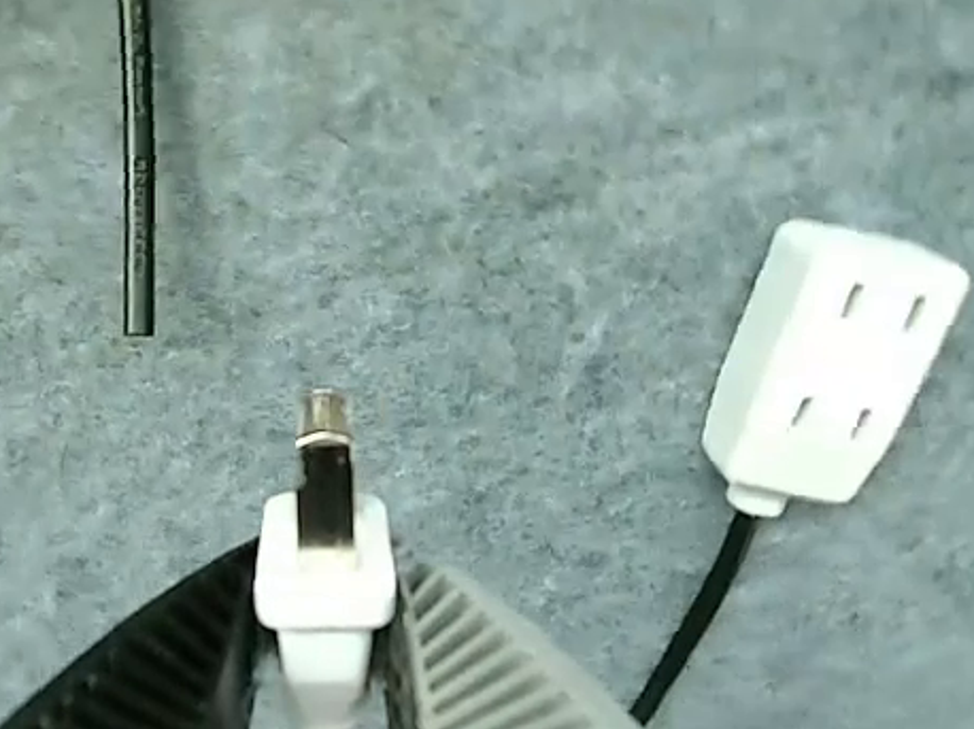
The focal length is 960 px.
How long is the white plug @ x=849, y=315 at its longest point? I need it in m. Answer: 0.059 metres
